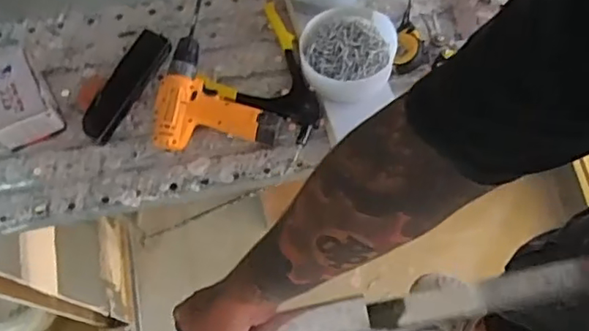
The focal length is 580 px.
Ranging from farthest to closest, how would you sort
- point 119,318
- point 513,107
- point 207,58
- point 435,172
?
point 119,318, point 207,58, point 435,172, point 513,107

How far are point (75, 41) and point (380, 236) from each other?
2.765ft

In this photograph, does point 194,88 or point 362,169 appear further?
point 194,88

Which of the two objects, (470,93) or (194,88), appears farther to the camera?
(194,88)

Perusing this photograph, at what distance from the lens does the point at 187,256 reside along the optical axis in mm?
2482

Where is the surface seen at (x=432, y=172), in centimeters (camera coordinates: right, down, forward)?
(9.3, 0.5, 38.7)

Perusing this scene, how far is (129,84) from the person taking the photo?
1.035m

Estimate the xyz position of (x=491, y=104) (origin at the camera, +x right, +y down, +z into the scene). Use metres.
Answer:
(0.107, -0.033, 0.311)

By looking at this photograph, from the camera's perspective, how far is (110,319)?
227.7 cm

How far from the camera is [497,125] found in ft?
1.037

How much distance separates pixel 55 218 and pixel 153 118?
0.729ft

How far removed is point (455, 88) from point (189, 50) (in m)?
0.736

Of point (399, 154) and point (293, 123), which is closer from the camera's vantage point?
point (399, 154)

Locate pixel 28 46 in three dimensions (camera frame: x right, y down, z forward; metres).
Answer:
(-0.469, -0.211, 1.079)

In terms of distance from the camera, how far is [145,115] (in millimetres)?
1004

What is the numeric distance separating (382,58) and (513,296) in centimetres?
51.8

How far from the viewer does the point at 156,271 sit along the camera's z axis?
2.451 meters

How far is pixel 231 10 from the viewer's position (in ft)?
3.597

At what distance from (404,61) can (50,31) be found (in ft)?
2.079

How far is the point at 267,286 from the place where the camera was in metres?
0.506

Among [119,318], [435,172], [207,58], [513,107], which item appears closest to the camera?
[513,107]

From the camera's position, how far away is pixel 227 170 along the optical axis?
0.969 metres

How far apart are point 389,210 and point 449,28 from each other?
72.6 centimetres
